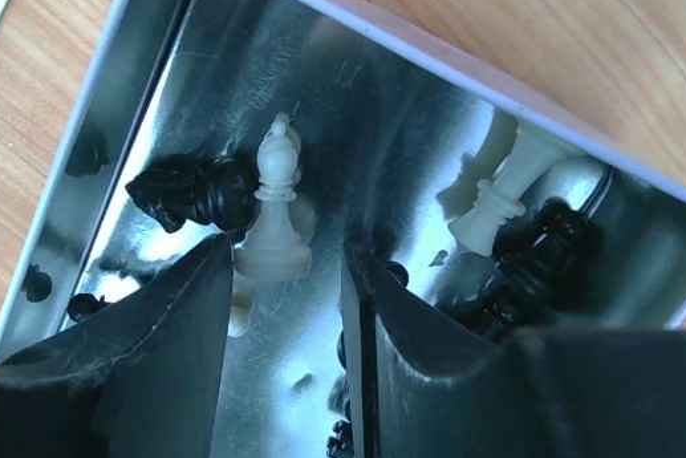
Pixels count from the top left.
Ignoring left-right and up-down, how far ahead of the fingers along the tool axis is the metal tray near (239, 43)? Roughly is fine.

Approximately 3 centimetres.

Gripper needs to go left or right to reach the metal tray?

Left.

